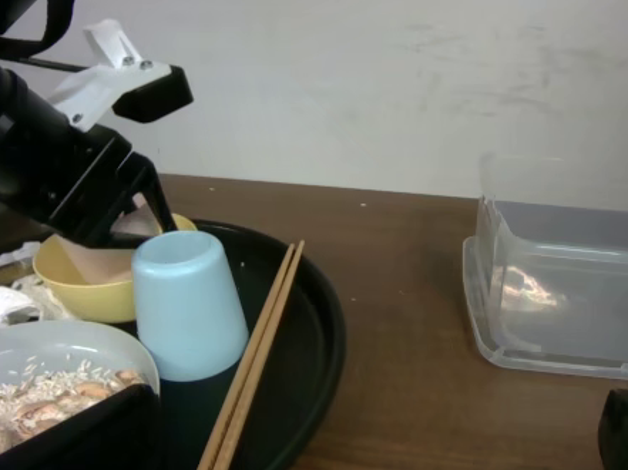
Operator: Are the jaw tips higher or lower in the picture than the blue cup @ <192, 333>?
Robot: The jaw tips are lower in the picture.
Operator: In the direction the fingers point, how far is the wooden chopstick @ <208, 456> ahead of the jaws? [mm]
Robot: The approach-axis offset between the TCP and the wooden chopstick @ <208, 456> is 112mm.
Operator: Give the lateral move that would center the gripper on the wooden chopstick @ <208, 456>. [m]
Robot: The lateral offset of the wooden chopstick @ <208, 456> from the gripper fingertips is 0.095m to the left.
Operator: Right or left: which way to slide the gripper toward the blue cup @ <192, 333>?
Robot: In the photo, the blue cup @ <192, 333> is found to the left of the gripper.
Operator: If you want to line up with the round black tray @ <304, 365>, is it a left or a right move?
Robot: Relative to the end effector, the round black tray @ <304, 365> falls on the left.
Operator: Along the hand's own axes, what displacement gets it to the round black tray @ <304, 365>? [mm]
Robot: The TCP reaches the round black tray @ <304, 365> after a tool-frame translation of 55mm to the left, 151mm down and 196mm forward.
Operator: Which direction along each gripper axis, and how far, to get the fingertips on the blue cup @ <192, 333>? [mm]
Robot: The fingertips will meet the blue cup @ <192, 333> after a gripper-frame move of 123mm to the left, 111mm down and 178mm forward.
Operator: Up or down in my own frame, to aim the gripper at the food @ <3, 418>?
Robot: To aim directly at the food @ <3, 418>, the end effector must shift, in its own frame, down.
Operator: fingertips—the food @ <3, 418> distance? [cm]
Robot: From the fingertips, the distance to the food @ <3, 418> comes to 29.1cm.
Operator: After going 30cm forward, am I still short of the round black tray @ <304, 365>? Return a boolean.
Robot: False
